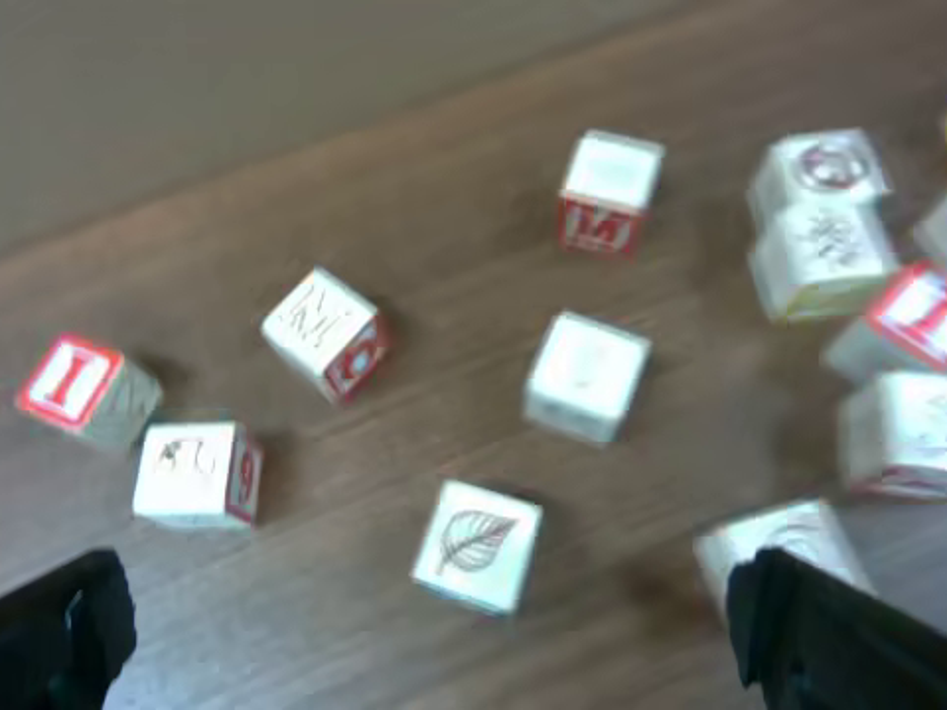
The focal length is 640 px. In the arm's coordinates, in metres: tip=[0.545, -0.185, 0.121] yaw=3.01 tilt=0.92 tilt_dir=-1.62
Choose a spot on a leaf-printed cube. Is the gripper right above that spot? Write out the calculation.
Leaf-printed cube: pixel (476, 547)
Where the gripper would land: (482, 632)
Gap right in the picture: about 0.000 m
Gap up in the picture: about 0.022 m
Picture right, in the arm's axes = (cos(yaw), sin(yaw)) = (cos(3.01), sin(3.01)) = (-0.991, 0.131)
Picture up, in the arm's axes = (-sin(yaw), cos(yaw)) = (-0.131, -0.991)
Move = gap right * picture right + gap up * picture up = 0.000 * (-0.991, 0.131) + 0.022 * (-0.131, -0.991) = (-0.003, -0.022) m
Target = tip + move = (0.545, -0.185) + (-0.003, -0.022) = (0.542, -0.207) m
Distance to move = sqrt((-0.003)^2 + (-0.022)^2) = 0.022 m
Lined up (within 0.02 m)? 0.022 >= 0.02, so no
